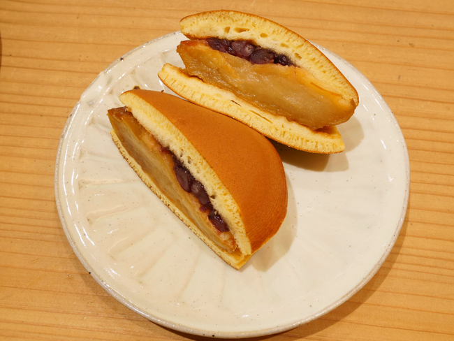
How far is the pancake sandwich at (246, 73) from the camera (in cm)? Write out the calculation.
Edge pixels: (180, 22), (358, 104)
Real span ≈ 10.5 cm
Span in the image = √((358 - 180)² + (104 - 22)²) = 196 px
Focal length ≈ 500 px
Distance from the camera = focal length · real span / span in the image = 500 · 10.5 / 196 = 26.8 cm
